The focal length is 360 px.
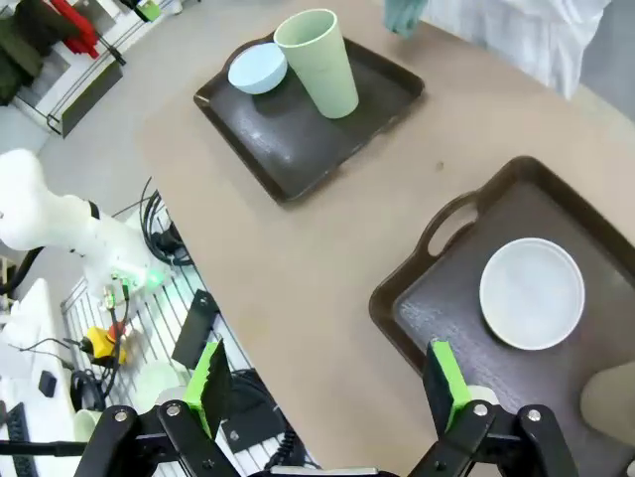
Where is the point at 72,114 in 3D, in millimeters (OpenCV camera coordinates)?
(-2644, -1401, 2992)

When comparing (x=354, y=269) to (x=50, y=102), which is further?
(x=50, y=102)

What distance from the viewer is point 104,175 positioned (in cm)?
225.7

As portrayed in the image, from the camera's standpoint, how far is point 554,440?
0.070 m

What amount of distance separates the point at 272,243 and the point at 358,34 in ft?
1.473

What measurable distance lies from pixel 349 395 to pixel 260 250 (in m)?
0.231

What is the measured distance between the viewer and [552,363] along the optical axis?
0.323 m

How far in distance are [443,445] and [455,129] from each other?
1.566 ft

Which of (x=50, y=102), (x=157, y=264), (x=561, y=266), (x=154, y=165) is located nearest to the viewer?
(x=561, y=266)

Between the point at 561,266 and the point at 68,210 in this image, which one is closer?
the point at 561,266

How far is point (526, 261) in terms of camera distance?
1.125 feet

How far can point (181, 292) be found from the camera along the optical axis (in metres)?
0.701

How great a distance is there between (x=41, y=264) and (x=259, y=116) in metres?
2.657

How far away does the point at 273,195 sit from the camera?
49.6cm

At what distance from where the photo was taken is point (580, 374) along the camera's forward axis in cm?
30.6

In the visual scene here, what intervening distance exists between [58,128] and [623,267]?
442.7 centimetres

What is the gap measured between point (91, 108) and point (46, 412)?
10.560 feet

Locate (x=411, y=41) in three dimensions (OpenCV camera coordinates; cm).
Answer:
(16.1, -37.3, 56.7)

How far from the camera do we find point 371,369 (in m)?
0.394

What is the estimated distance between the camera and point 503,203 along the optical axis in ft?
1.340

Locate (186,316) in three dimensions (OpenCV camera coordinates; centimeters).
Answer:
(-26.6, 13.5, 66.0)

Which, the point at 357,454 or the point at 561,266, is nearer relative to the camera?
the point at 561,266

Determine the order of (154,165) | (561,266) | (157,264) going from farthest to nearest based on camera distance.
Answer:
(157,264), (154,165), (561,266)
